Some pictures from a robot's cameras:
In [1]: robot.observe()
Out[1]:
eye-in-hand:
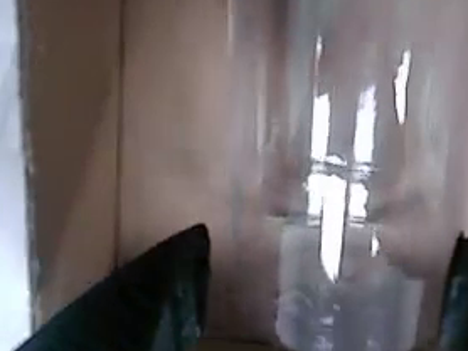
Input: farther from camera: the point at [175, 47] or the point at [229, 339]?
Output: the point at [229, 339]
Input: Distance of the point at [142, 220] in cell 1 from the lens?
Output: 6.7 in
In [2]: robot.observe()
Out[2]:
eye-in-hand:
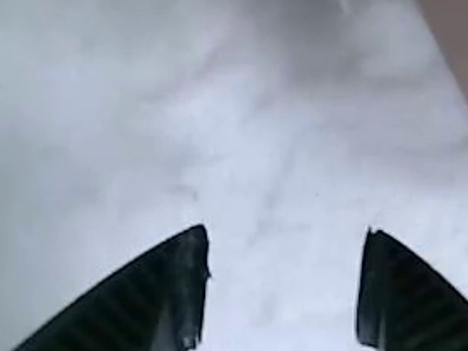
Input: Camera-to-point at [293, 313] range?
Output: 7.0 in
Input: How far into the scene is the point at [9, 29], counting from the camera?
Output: 6.3 in
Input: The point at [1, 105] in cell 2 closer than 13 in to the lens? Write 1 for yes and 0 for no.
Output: 1
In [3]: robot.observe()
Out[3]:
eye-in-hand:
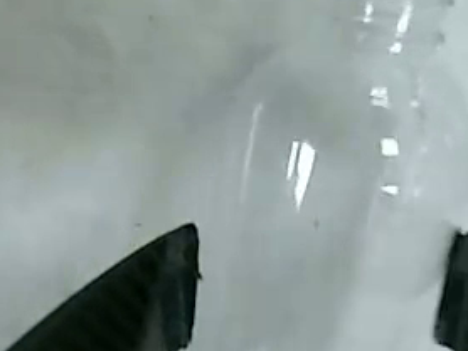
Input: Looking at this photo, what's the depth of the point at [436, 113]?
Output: 5.7 in
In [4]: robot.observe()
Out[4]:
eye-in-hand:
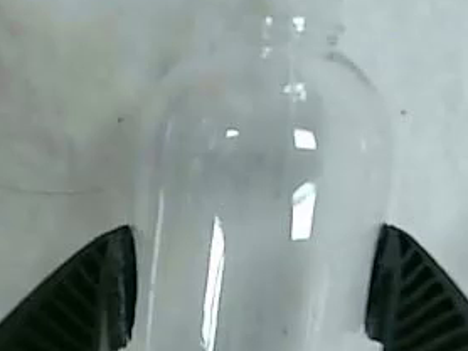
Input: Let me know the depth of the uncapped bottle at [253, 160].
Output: 5.7 in
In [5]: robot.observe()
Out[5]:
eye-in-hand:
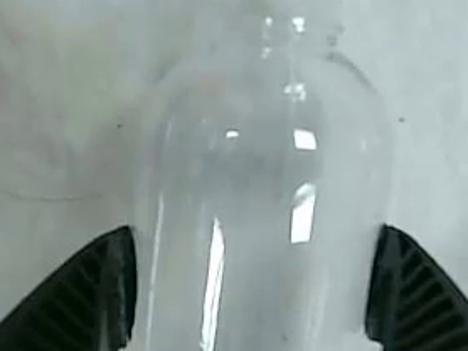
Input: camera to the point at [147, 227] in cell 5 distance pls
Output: 5.7 in
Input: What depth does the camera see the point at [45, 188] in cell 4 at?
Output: 5.6 in
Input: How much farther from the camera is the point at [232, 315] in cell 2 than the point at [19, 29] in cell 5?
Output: 1.8 in
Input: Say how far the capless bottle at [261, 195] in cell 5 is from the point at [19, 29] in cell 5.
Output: 2.0 in
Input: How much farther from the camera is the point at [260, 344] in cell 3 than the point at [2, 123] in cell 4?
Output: 0.9 in
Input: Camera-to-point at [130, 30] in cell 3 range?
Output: 5.6 in
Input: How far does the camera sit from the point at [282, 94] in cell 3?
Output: 5.7 in
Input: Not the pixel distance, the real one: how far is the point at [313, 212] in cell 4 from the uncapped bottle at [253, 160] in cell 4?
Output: 0.6 in
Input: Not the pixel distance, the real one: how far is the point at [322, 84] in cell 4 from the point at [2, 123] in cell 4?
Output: 2.3 in
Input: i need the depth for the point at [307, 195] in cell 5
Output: 5.6 in
